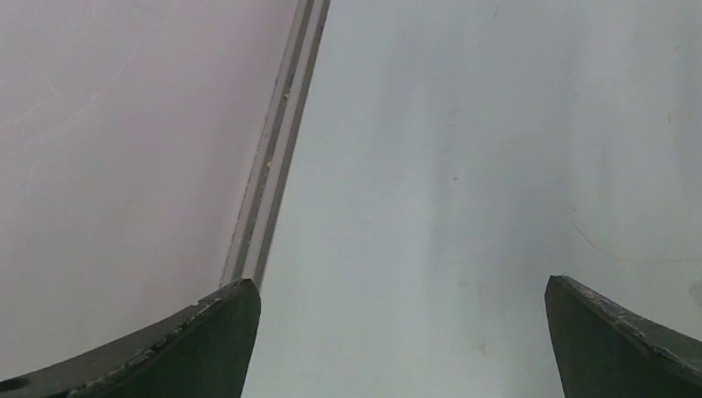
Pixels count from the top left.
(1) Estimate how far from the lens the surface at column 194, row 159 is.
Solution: 433 millimetres
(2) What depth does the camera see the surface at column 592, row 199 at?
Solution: 337 millimetres
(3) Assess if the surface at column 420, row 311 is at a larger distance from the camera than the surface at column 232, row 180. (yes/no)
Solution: no
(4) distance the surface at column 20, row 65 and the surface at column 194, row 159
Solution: 146 millimetres
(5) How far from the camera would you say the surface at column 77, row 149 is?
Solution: 336 millimetres
